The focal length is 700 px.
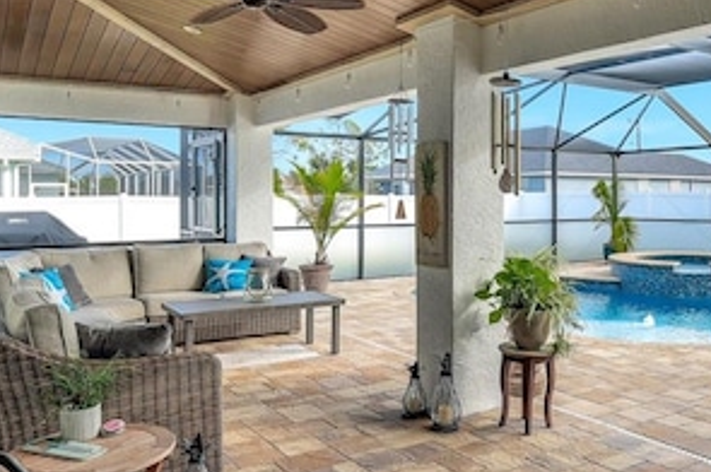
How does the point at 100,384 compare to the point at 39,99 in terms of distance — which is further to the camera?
the point at 39,99

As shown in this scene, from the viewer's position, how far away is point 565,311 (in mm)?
4295

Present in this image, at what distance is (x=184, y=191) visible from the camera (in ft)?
33.9

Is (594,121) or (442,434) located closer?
(442,434)

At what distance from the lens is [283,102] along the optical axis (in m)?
8.68

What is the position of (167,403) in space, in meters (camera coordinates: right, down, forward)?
(-0.88, 0.81, 3.63)

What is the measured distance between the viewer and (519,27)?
14.8ft

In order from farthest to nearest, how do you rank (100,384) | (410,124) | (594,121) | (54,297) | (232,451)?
(594,121) → (410,124) → (54,297) → (232,451) → (100,384)

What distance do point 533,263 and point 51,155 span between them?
7412mm

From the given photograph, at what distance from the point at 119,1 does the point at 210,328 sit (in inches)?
126

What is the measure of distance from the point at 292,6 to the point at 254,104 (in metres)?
5.15

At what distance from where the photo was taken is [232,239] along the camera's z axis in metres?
9.74

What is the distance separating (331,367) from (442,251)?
5.95 feet

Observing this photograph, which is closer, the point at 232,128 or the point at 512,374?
the point at 512,374

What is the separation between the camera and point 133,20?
7.54m

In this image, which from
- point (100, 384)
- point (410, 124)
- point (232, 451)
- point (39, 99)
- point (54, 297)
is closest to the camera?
point (100, 384)

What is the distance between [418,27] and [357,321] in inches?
153

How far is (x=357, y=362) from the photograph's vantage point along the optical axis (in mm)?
6181

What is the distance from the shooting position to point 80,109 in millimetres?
9156

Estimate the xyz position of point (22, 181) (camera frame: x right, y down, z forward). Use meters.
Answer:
(-4.15, -0.72, 9.82)

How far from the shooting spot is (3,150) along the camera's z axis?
947 cm

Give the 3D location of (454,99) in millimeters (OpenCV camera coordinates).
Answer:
(697, -935, 4704)

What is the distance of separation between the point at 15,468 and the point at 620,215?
37.9 ft
